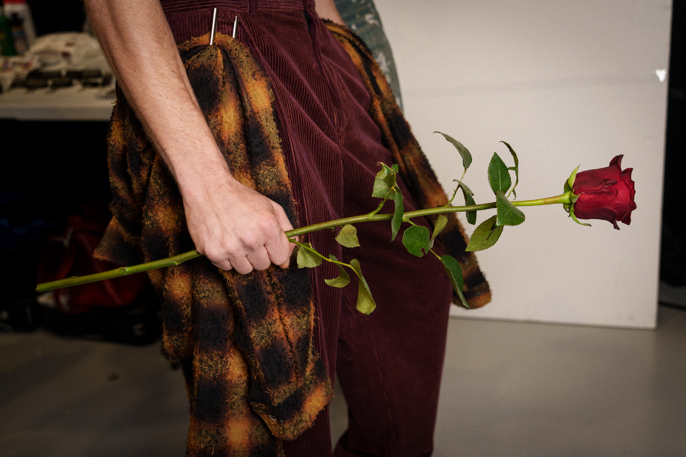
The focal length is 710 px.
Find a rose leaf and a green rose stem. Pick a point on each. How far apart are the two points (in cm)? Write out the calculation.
Rose leaf: pixel (363, 291), depth ≈ 64.9 cm
Green rose stem: pixel (295, 232), depth ≈ 66.7 cm
Gap in the image plane ≈ 8.3 cm
Depth gap = 66.7 − 64.9 = 1.8 cm
Distance = √(gap in the image plane² + depth gap²) = √(8.3² + 1.8²) = 8.5 cm
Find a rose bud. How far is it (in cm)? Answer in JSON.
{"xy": [604, 194], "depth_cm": 57.6}
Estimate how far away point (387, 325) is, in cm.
98.0
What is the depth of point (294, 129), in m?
0.72
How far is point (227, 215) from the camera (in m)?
0.63
